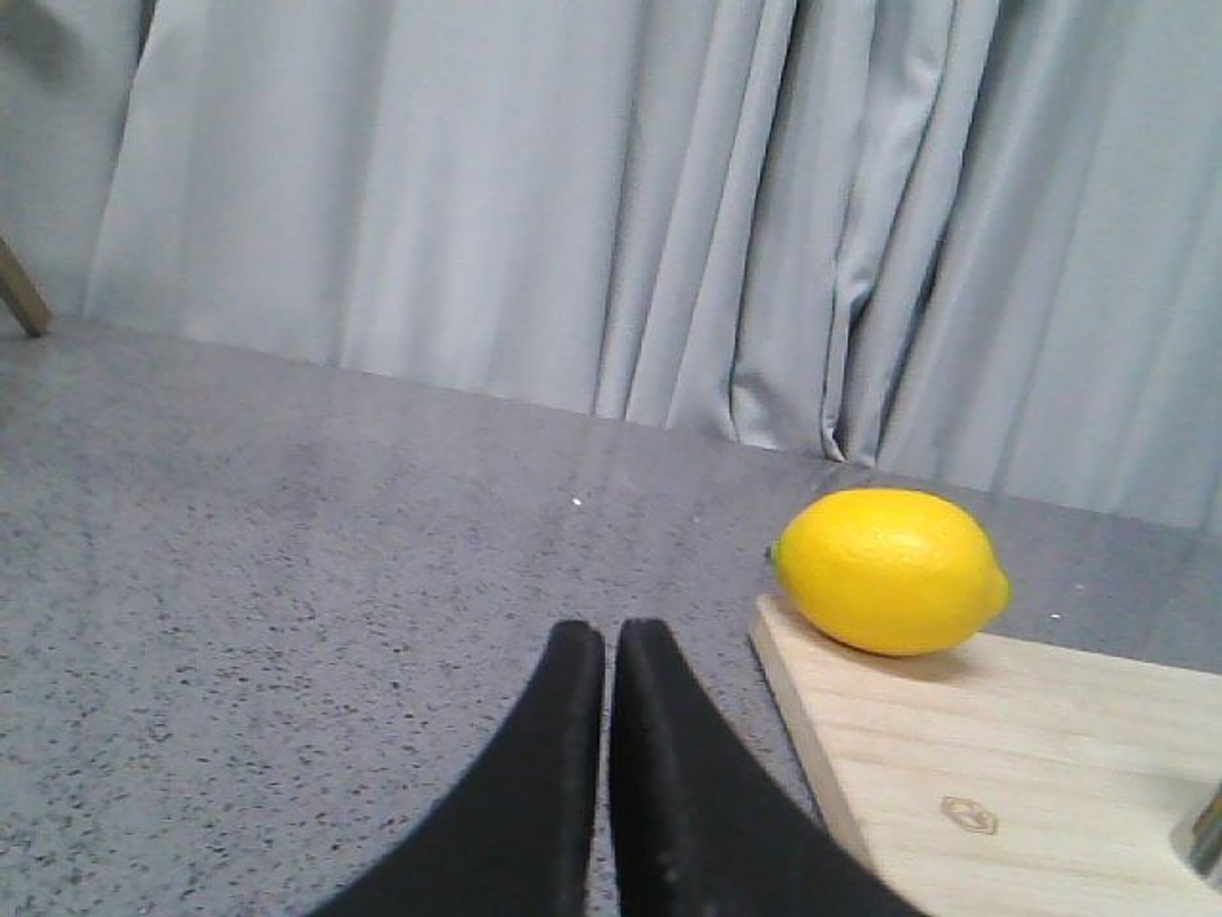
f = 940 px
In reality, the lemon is 8.6 cm wide.
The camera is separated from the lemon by 35.8 cm.
